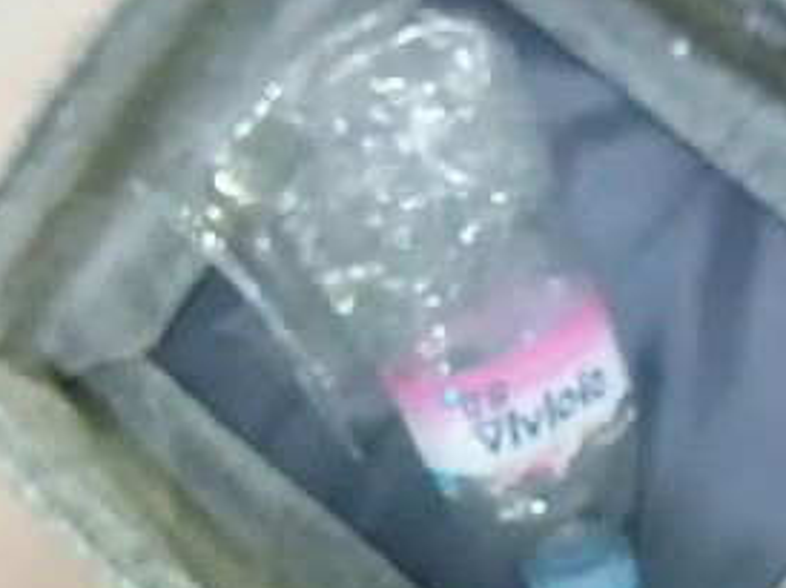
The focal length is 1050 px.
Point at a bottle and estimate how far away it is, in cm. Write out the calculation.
Position in the image: (405, 205)
Edges: (373, 365), (590, 280)
Span in the image = √((590 − 373)² + (365 − 280)²) = 233 px
Real span ≈ 6.0 cm
Depth = focal length × real span ÷ span in the image = 1050 × 6.0 ÷ 233 = 27.0 cm
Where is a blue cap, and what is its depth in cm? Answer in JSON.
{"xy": [583, 575], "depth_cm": 28.9}
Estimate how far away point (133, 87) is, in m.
0.280
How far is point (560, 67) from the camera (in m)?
0.318
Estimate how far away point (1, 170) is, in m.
0.254
